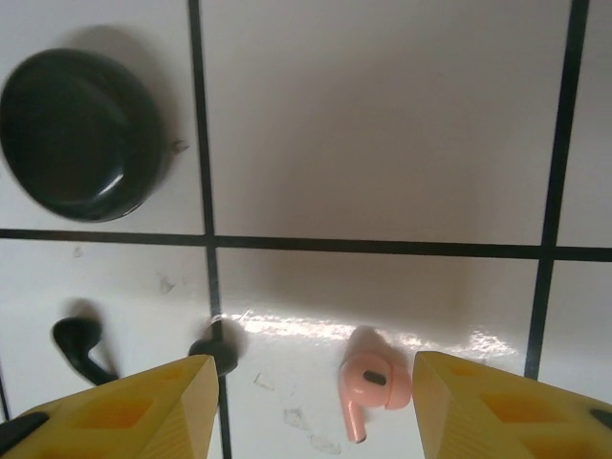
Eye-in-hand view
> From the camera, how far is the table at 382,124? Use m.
0.104 m
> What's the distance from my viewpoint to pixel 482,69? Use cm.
9.7 cm
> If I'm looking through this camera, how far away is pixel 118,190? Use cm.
11.2 cm
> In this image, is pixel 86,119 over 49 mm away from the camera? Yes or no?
Yes
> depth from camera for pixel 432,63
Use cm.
9.9 cm
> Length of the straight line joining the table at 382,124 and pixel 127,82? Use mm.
75 mm
